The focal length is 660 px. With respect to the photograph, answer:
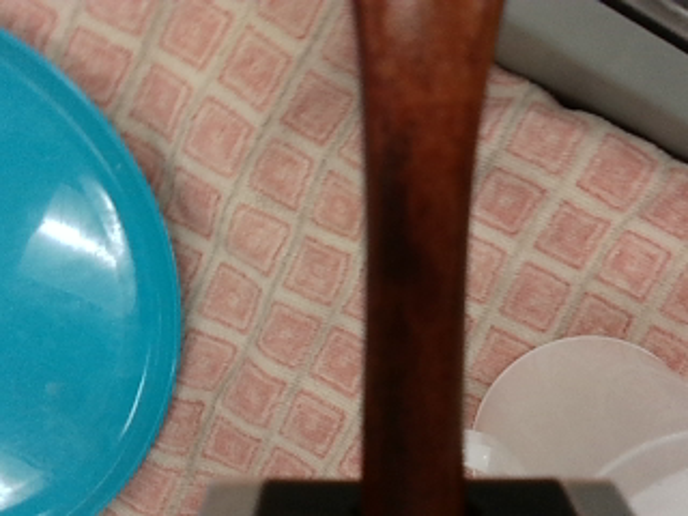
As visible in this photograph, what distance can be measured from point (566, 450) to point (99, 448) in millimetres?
143

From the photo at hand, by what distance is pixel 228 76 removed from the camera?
19.1 centimetres

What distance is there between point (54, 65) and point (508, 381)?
6.38 inches

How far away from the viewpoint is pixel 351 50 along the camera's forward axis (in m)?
0.188

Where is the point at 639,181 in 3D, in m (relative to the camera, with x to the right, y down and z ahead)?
(0.081, -0.021, 0.189)

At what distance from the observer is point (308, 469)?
21.2 centimetres

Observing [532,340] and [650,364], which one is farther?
[532,340]

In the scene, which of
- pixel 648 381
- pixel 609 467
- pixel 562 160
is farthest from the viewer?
pixel 562 160

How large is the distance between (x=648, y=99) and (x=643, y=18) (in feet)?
0.067

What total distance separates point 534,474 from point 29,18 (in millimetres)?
183

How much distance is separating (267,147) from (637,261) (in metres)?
0.117

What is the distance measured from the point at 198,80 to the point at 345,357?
0.094 metres

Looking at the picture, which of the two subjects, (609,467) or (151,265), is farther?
(151,265)

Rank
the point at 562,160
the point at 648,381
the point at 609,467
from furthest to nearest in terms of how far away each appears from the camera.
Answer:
the point at 562,160
the point at 648,381
the point at 609,467

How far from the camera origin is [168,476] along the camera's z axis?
0.707 ft

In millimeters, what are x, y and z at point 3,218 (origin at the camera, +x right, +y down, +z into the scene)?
(-105, -11, 197)

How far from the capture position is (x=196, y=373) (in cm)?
21.0

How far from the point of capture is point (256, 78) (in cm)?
19.1

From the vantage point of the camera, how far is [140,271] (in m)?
0.198

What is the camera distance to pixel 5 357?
20.5 cm

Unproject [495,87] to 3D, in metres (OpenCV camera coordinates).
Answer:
(0.042, -0.051, 0.196)

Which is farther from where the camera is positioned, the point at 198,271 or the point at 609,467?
the point at 198,271

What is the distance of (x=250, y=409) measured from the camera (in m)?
0.210
